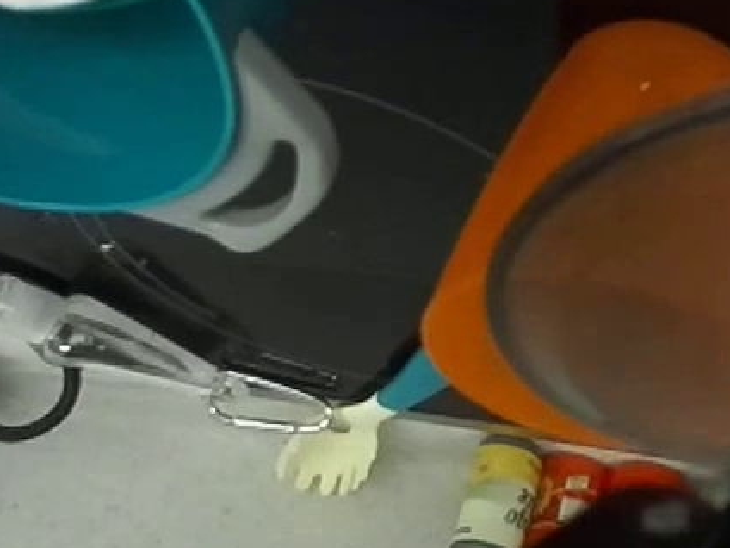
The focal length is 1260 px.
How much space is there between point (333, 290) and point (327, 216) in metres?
0.049

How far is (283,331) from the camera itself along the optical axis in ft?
1.628

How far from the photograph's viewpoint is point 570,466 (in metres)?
0.518

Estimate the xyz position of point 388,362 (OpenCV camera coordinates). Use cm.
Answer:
(1.0, 3.4, 49.4)

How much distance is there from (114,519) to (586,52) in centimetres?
37.0

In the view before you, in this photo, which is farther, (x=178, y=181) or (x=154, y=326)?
(x=154, y=326)

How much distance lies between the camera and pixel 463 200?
1.244 feet

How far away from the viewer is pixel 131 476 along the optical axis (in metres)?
0.595

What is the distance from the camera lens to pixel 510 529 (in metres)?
0.501

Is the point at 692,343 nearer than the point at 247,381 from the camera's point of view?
Yes

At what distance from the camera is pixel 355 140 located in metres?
0.367

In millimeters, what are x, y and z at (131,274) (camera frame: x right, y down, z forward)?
(-80, 0, 485)

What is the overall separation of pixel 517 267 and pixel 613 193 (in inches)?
0.86

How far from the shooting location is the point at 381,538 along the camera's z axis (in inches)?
21.84

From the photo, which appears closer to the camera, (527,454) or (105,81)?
(105,81)

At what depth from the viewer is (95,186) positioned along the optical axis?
10.51 inches

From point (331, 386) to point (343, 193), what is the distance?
0.484 feet

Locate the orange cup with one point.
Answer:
[618,112]
